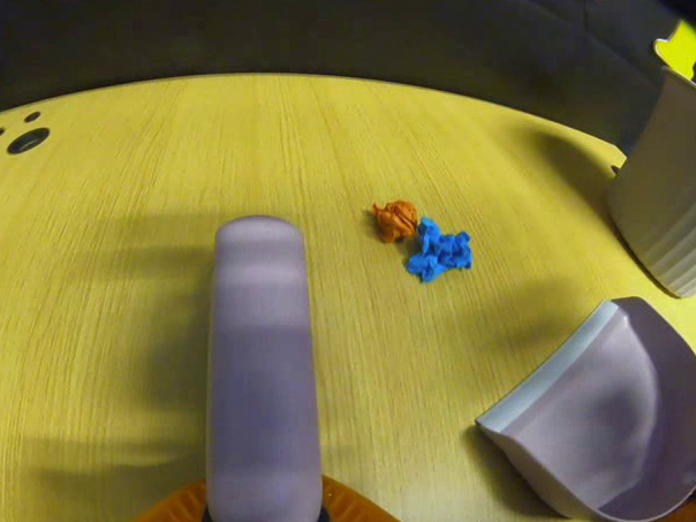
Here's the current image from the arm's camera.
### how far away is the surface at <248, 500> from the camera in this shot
Roughly 83 mm.

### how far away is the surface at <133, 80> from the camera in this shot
Roughly 351 mm.

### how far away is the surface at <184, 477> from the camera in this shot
Roughly 135 mm.

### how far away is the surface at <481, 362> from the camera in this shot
Roughly 215 mm.

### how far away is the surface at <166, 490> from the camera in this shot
Roughly 128 mm.

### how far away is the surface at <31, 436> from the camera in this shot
Roughly 120 mm.

